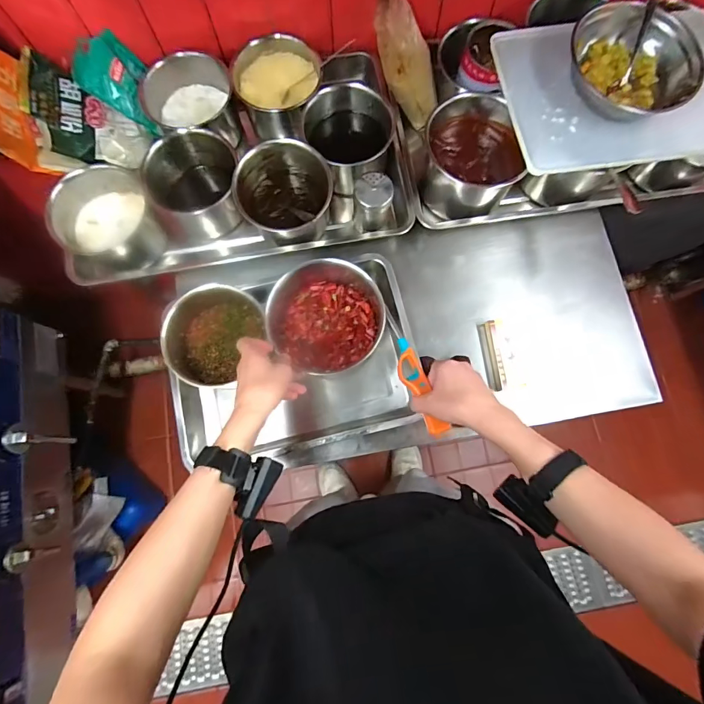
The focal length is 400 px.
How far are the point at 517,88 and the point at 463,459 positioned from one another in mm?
1109

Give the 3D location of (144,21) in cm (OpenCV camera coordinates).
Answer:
(-35.0, -55.5, 67.9)

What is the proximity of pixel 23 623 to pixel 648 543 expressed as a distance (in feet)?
3.535

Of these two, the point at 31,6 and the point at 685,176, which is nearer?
the point at 31,6

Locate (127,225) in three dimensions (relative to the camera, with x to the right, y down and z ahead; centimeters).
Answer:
(-39.8, -22.4, 71.4)

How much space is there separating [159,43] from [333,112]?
340 millimetres

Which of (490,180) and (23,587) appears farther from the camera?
(23,587)

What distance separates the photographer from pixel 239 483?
16.58 inches

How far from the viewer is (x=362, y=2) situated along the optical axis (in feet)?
2.267

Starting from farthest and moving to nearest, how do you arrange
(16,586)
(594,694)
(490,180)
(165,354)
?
(16,586) → (490,180) → (165,354) → (594,694)

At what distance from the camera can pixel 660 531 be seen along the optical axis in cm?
36.4

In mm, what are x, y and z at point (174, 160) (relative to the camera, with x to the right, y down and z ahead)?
(-303, -326, 689)

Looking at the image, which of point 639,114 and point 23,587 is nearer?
point 639,114

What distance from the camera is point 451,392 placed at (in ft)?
1.693

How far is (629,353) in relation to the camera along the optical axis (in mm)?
724

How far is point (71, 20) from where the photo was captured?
0.653m

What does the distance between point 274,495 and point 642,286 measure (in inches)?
59.69

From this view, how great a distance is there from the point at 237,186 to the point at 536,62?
531mm

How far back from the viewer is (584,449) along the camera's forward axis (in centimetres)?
134.6

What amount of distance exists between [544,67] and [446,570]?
76.7cm

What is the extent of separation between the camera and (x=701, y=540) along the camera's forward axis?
1345mm

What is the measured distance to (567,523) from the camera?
16.31 inches

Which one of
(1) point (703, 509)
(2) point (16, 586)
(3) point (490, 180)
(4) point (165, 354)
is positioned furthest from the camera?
(1) point (703, 509)
